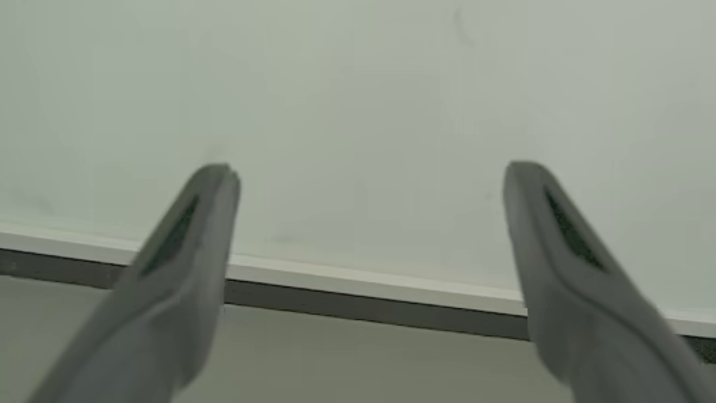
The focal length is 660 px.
Work out how far the surface at (612, 185) is from the camera's viewpoint. Use inches. Don't use digits.
Twenty-six inches

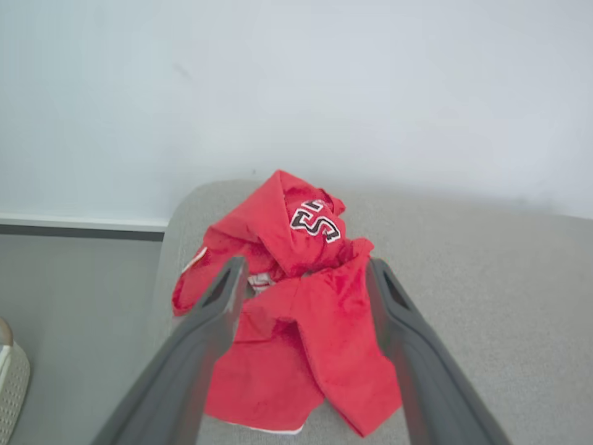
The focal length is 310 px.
Work out how far the surface at (12, 182) is from the camera's viewpoint. Use inches. Don't use digits.
Twenty-three inches

